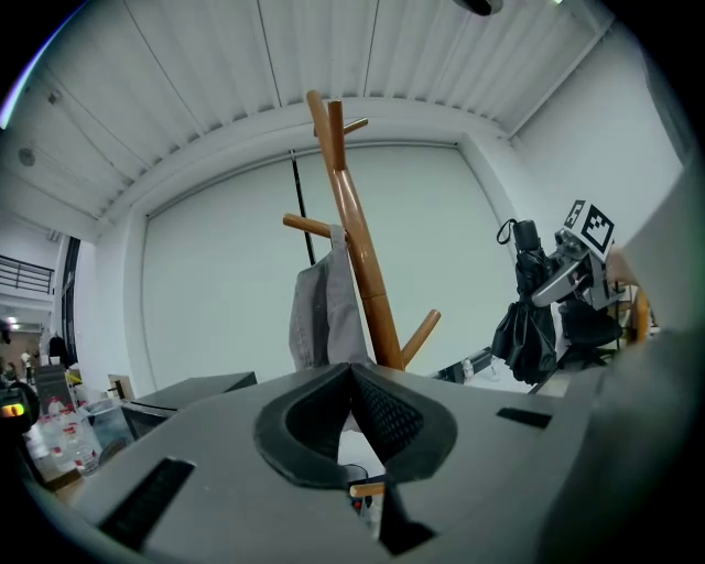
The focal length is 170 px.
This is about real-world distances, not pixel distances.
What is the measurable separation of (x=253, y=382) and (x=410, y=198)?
1.509 m

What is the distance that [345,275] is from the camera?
0.153 metres

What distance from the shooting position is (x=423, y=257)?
1117 millimetres

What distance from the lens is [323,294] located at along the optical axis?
0.570ft

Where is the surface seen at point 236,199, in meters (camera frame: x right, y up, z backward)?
(-0.938, 0.664, -1.108)

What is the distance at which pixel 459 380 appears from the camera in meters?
0.972

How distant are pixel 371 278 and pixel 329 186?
4.030 feet

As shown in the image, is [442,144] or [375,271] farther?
[442,144]

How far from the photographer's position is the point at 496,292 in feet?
3.667

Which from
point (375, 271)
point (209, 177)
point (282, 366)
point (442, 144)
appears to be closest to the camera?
point (375, 271)

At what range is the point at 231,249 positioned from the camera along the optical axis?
41.28 inches

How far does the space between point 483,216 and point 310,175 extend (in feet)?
5.043

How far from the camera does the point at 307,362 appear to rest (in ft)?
0.536

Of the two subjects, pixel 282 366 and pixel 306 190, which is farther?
pixel 306 190

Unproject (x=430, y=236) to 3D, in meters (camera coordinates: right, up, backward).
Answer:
(0.578, 0.338, -1.146)

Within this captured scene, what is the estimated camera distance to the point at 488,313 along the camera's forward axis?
108.7cm

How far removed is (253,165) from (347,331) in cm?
168.0

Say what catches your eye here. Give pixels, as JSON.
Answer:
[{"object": "grey garment", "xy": [325, 313]}]
